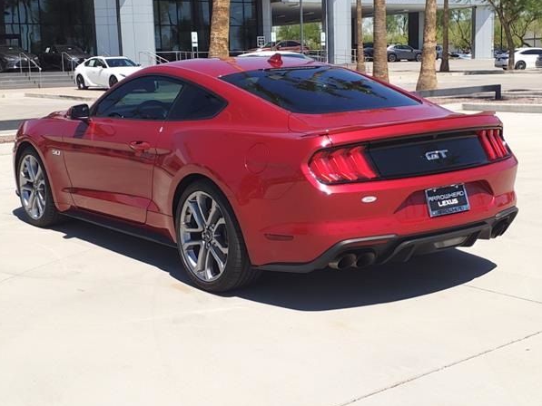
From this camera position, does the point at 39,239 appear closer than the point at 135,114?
No

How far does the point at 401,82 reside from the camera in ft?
122

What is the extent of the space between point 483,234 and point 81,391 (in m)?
2.63

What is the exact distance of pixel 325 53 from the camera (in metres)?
49.2

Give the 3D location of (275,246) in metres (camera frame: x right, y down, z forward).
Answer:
(0.03, 0.26, 4.41)

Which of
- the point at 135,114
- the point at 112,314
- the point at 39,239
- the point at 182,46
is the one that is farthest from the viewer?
the point at 182,46

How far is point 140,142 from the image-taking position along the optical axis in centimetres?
540

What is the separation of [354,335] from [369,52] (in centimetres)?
6182

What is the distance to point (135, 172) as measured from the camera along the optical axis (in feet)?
18.0

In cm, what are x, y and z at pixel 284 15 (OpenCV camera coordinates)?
(141, -1936, 7528)

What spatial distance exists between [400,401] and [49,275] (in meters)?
3.30

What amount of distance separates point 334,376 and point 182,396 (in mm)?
763

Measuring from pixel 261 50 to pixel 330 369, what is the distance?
4152cm

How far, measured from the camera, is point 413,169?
437 centimetres

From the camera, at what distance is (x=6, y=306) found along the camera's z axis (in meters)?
5.01

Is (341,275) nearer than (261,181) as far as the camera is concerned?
No

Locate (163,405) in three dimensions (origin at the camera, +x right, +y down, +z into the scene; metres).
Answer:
(-0.51, 0.96, 3.47)

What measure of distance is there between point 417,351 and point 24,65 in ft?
134

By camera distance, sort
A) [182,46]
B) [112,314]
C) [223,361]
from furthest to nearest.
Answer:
[182,46]
[112,314]
[223,361]

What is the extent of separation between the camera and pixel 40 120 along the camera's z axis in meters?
6.96

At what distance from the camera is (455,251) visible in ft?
19.1

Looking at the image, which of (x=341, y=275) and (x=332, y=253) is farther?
(x=341, y=275)

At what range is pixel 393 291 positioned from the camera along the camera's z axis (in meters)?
4.88
